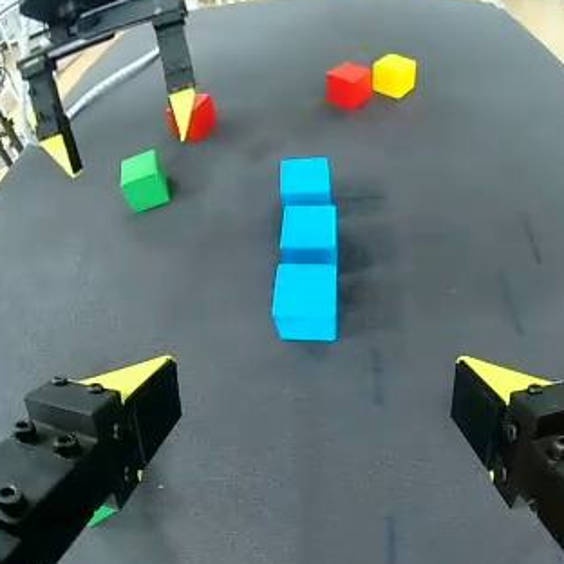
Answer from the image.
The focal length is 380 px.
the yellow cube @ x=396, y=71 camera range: 0.326 m
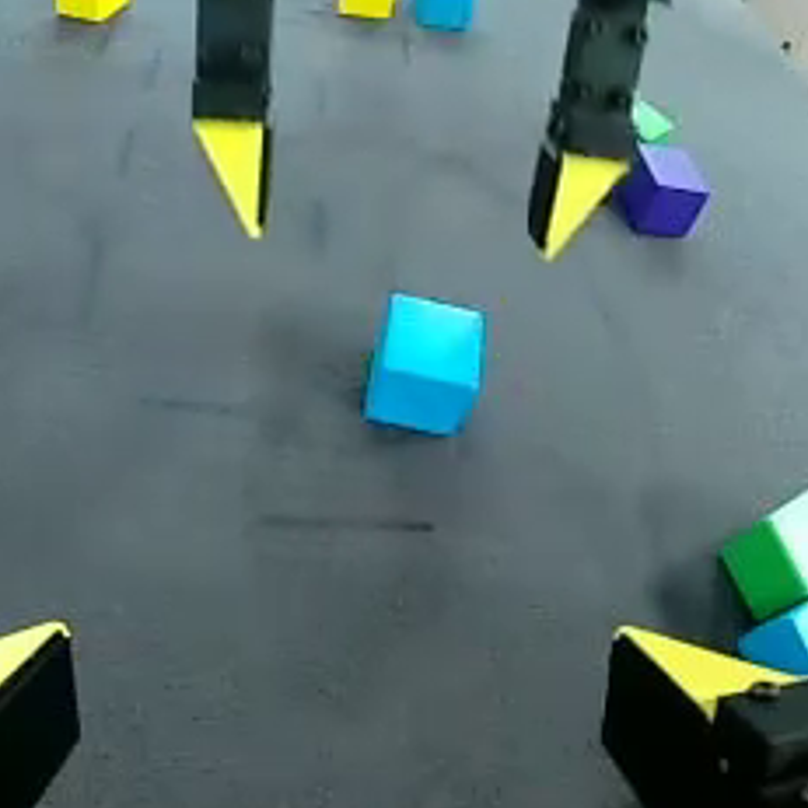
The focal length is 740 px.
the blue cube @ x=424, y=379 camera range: 0.218 m
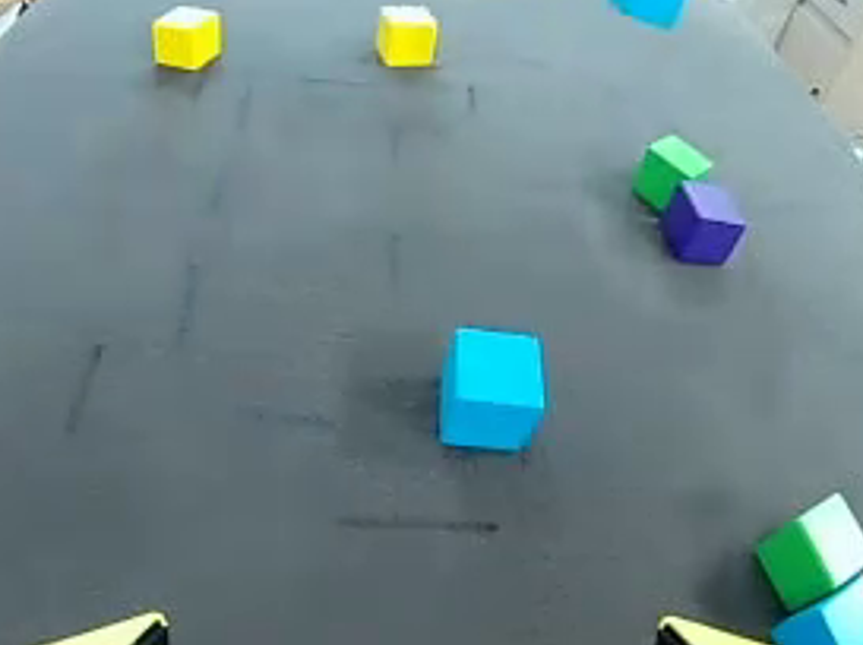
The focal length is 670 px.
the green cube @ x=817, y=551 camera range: 0.201 m
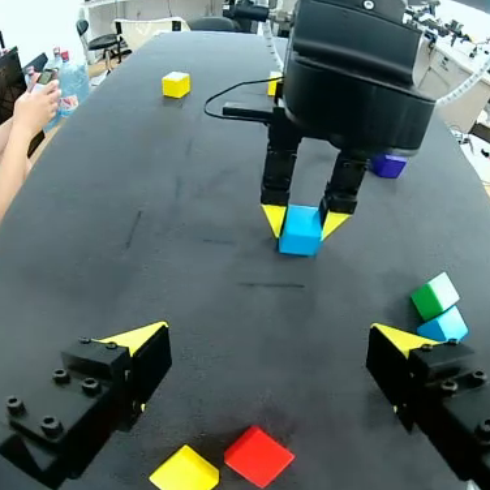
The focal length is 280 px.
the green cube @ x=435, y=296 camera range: 0.201 m
